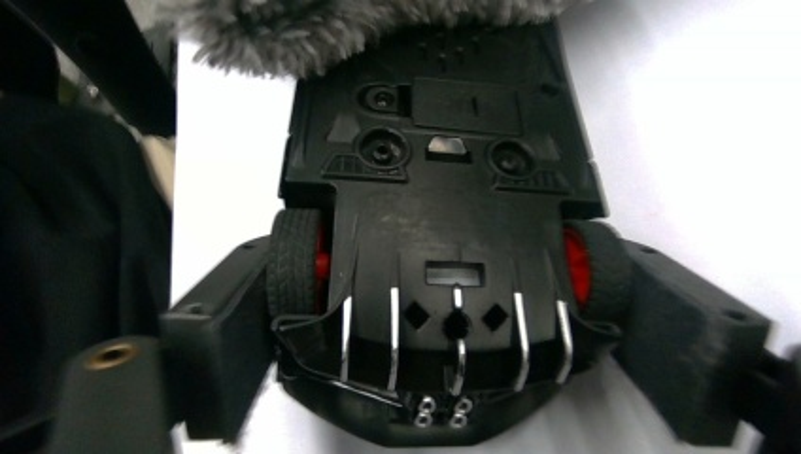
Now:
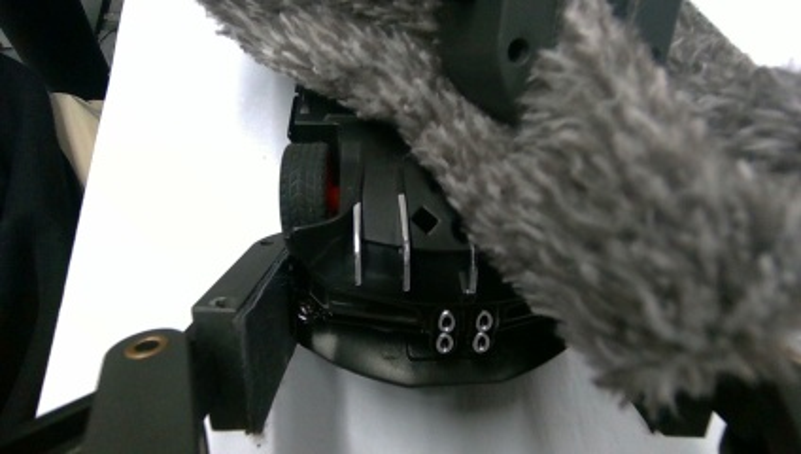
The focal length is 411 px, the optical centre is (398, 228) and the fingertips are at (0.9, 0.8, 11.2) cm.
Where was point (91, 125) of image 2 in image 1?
[170, 158]
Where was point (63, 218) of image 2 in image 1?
[163, 249]
